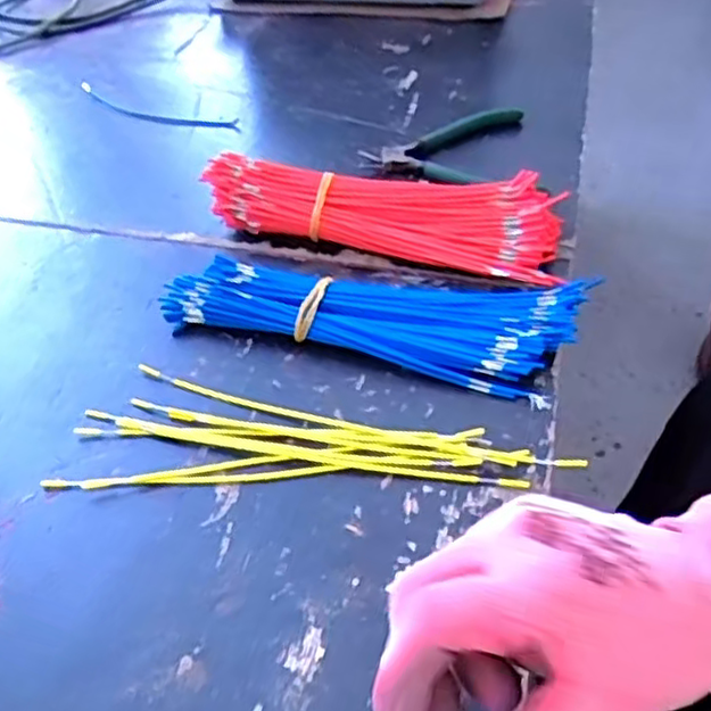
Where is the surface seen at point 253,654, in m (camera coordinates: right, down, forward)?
(-0.046, 0.133, 0.339)

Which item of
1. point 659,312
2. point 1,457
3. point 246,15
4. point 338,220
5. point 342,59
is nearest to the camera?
point 1,457

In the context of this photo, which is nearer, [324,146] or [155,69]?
[324,146]

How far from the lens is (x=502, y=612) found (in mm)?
235

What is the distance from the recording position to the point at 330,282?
0.484 metres

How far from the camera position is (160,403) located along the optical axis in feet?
1.467

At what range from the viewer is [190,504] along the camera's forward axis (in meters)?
0.399

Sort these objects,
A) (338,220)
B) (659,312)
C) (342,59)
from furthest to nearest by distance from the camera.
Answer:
(659,312)
(342,59)
(338,220)

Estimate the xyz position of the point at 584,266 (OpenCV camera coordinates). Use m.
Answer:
(0.364, -0.142, 1.223)

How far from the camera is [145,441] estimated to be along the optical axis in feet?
1.408

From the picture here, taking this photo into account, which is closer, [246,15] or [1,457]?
[1,457]

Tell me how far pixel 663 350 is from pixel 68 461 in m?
1.021

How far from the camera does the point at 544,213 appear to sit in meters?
0.514

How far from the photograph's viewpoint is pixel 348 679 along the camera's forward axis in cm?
32.9

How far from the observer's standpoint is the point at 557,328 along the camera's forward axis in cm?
45.0

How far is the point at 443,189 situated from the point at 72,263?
273 mm

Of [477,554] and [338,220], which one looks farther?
[338,220]

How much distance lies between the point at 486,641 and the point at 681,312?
1158 millimetres

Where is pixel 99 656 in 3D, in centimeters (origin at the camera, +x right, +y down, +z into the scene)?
(-11.6, 13.7, 34.4)

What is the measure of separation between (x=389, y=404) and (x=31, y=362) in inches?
9.12

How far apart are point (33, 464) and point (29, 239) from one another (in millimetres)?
218

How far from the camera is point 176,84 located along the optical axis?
75.4cm

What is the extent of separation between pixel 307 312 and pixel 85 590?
0.201 m
